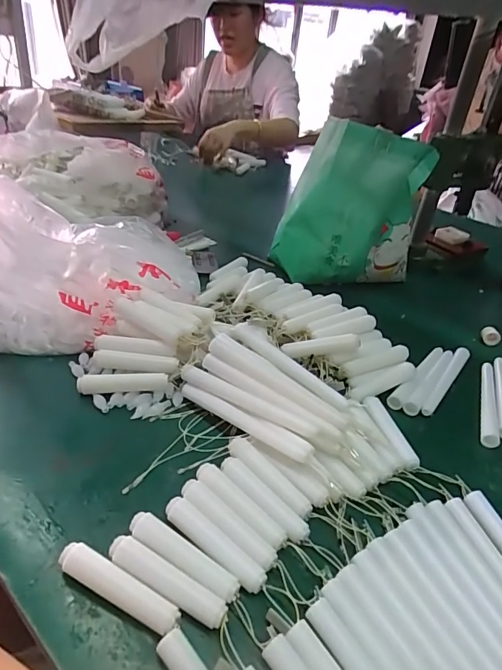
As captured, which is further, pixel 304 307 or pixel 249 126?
pixel 249 126

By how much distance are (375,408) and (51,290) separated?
383 millimetres

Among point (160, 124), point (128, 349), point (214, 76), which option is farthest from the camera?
point (214, 76)

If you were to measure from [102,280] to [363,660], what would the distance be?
0.428 metres

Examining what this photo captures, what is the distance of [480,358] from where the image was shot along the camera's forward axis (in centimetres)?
58.1

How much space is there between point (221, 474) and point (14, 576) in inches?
6.41

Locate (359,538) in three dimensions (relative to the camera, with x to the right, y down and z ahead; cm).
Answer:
(8.5, 15.9, 34.8)

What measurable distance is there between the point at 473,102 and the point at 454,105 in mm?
27

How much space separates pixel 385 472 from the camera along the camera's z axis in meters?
0.401

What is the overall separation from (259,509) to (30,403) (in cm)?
26.5

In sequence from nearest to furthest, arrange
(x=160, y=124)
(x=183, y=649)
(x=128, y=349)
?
(x=183, y=649), (x=128, y=349), (x=160, y=124)

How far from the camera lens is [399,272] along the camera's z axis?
746 millimetres

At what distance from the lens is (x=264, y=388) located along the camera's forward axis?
431 millimetres

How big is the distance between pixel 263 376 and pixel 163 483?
135mm

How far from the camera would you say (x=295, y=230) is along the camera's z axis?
735 millimetres

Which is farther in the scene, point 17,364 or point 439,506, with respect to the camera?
point 17,364

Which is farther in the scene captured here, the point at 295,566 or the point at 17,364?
the point at 17,364

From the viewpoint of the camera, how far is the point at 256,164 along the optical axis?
1341 millimetres

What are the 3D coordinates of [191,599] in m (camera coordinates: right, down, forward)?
(-0.039, 0.172, 0.291)

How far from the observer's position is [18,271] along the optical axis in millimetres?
506

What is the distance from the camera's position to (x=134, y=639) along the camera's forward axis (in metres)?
0.281

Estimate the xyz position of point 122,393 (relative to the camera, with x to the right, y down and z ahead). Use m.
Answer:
(-0.133, 0.061, 0.463)

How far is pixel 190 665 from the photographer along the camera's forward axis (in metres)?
0.263
